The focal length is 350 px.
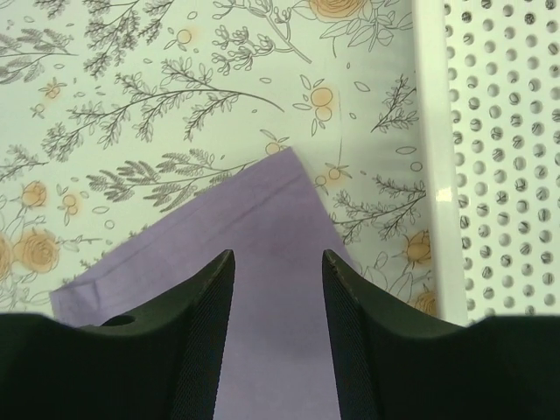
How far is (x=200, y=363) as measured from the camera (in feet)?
0.292

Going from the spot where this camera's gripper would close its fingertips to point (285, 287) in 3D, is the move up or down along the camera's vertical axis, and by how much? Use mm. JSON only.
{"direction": "down", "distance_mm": 26}

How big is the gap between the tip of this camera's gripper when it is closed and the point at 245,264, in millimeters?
70

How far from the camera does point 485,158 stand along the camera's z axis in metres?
0.190

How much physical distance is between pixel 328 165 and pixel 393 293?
0.086 m

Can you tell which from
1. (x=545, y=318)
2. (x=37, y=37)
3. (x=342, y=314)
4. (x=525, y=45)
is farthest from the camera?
(x=37, y=37)

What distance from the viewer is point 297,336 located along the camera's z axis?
0.214 metres

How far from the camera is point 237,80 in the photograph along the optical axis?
0.687 feet

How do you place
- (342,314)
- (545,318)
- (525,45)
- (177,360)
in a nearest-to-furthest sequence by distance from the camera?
(545,318)
(177,360)
(342,314)
(525,45)

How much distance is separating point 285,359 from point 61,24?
0.258 m

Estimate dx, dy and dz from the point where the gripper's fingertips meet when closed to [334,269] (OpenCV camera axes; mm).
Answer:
(20, 0, -30)

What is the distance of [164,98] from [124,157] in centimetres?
4.6

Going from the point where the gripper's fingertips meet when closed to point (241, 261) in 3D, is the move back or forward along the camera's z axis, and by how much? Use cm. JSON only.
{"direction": "forward", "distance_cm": 6.6}

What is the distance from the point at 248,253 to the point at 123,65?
0.143 metres

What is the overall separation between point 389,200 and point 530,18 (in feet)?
0.399

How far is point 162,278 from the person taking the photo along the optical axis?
0.222 metres

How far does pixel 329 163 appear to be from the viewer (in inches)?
8.12

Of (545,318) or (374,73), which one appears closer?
(545,318)

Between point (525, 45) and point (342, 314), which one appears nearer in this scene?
point (342, 314)

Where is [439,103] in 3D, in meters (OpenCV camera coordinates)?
(0.053, -0.037, 0.114)

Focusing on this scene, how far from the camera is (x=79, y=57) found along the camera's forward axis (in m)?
0.220

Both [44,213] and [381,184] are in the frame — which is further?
[44,213]

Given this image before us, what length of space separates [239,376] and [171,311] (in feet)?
0.522

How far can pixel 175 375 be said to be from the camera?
6.9cm

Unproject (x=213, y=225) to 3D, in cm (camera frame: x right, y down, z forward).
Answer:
(-4.2, 0.7, 21.6)

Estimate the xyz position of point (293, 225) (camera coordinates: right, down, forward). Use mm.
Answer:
(8, 7, 211)

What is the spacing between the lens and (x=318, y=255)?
0.210m
